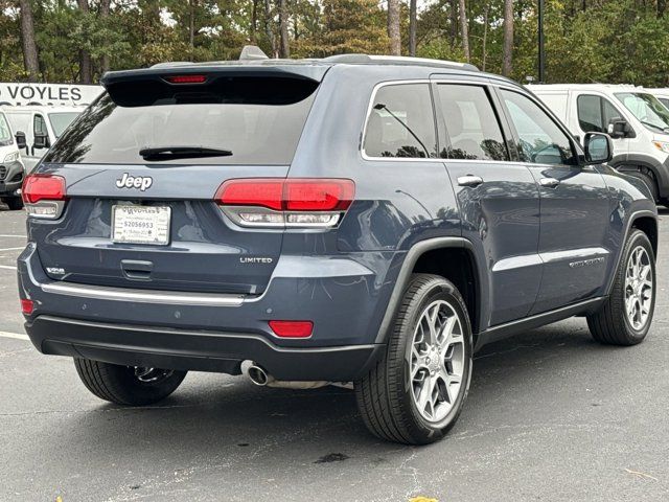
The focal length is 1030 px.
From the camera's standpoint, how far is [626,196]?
22.3ft

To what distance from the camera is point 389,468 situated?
448 cm

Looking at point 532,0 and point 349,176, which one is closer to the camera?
point 349,176

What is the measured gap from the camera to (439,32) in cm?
7512

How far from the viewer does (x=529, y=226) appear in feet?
18.5

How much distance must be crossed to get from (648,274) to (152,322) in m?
4.06

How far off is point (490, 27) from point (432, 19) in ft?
21.2

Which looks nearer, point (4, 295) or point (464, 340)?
point (464, 340)

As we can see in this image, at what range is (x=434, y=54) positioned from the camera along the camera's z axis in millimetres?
56594

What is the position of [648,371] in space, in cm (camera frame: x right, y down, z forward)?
(190, 73, 625)

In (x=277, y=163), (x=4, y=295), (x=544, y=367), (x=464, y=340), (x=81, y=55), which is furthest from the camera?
(x=81, y=55)

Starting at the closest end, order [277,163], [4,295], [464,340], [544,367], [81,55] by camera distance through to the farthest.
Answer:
[277,163]
[464,340]
[544,367]
[4,295]
[81,55]

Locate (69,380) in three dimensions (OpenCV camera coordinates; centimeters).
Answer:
(-163, 79, 635)

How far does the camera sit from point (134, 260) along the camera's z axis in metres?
4.43

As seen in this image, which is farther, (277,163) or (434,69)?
(434,69)

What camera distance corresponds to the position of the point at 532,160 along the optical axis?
5.87 metres

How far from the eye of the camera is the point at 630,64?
44.5 metres

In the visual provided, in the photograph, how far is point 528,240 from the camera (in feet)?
18.4

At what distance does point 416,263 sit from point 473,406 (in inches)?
43.7

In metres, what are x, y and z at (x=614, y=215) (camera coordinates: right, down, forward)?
(1.78, -0.22, 6.60)

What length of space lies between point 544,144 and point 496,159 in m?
0.74

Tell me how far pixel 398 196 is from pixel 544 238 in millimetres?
1561

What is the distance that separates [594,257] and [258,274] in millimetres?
2850
